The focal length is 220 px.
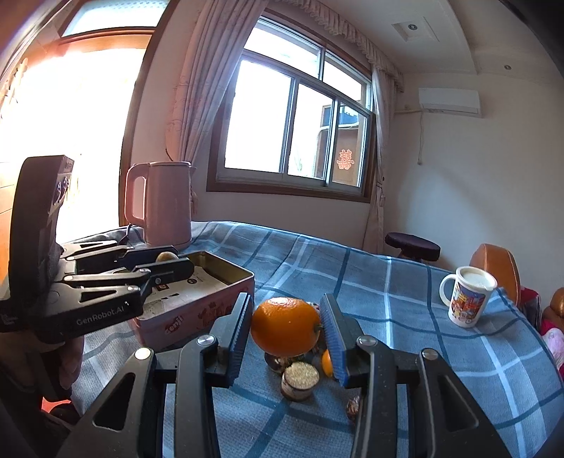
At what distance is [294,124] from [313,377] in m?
1.71

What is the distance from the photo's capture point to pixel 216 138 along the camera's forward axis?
116.0 centimetres

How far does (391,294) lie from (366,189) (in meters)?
2.12

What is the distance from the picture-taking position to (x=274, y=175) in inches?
61.80

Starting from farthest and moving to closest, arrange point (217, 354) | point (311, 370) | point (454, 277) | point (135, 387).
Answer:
point (454, 277), point (311, 370), point (217, 354), point (135, 387)

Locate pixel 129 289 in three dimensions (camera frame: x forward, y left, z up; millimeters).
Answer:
(104, 94, -28)

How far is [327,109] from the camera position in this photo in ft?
5.66

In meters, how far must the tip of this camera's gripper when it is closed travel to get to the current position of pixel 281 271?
0.32

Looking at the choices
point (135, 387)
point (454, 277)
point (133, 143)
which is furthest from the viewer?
point (133, 143)

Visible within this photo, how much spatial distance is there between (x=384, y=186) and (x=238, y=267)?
2429 millimetres

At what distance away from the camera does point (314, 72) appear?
1489 mm

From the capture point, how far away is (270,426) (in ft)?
0.46

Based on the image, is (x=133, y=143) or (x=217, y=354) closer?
(x=217, y=354)

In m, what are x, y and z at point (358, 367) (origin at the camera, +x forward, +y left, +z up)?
(0.066, -0.027, -0.045)

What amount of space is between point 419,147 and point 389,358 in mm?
2720

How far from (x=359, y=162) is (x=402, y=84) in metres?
1.31

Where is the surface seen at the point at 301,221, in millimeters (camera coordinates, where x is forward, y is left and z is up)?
(1780, -137, 176)

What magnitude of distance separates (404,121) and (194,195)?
8.247 feet

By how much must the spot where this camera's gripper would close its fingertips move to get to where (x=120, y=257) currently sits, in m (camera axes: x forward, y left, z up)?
(0.020, 0.144, 0.024)

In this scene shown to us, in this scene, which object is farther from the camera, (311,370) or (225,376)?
(311,370)

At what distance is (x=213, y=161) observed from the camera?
1.20 metres

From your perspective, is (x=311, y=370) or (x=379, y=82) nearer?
(x=311, y=370)

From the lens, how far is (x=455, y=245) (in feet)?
5.93

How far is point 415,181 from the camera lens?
6.941ft

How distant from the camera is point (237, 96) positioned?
3.971 feet

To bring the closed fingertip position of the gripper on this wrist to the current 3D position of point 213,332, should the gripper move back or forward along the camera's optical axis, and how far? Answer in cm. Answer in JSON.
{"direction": "back", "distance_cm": 4.5}

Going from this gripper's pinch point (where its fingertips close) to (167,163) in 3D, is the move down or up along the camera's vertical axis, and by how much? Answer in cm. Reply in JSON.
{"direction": "up", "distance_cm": 22.9}
